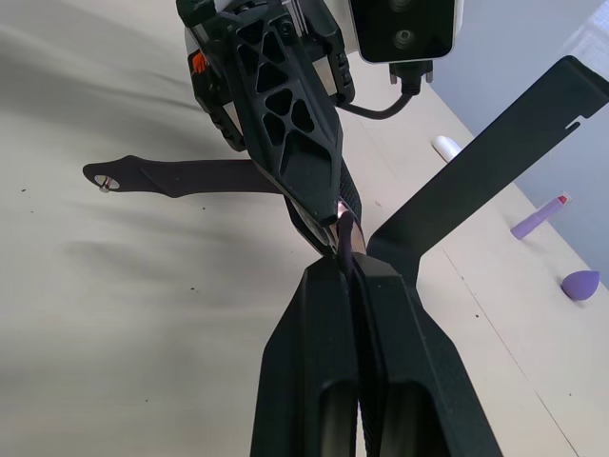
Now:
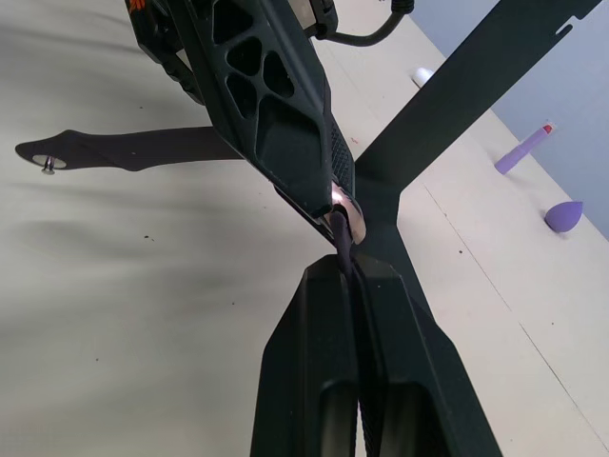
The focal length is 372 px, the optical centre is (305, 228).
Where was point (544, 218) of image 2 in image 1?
[561, 285]
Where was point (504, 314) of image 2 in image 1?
[520, 382]
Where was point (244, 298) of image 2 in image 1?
hidden
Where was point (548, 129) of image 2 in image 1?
[563, 199]
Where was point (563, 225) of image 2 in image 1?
[581, 293]
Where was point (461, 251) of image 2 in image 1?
[477, 316]
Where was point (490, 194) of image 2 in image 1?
[506, 259]
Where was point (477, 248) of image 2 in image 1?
[493, 313]
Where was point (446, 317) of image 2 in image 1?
hidden
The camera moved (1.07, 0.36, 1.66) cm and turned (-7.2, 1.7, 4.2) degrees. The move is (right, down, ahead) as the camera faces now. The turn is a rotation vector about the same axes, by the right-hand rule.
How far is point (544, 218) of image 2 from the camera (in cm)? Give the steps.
In image 1: (561, 285)
Lens distortion: small
With the camera's turn undone = (561, 285) rotated by (7.2, -1.7, -4.2) degrees = (545, 219)
Shift in x = 545 - 544 = 1 px, too small to triangulate
Estimated depth ≈ 47.0 cm
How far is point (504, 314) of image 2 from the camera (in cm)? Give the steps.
In image 1: (520, 382)
Lens distortion: small
With the camera's turn undone = (520, 382) rotated by (7.2, -1.7, -4.2) degrees = (506, 313)
Shift in x = 506 - 504 = 2 px, too small to triangulate
Estimated depth ≈ 28.3 cm
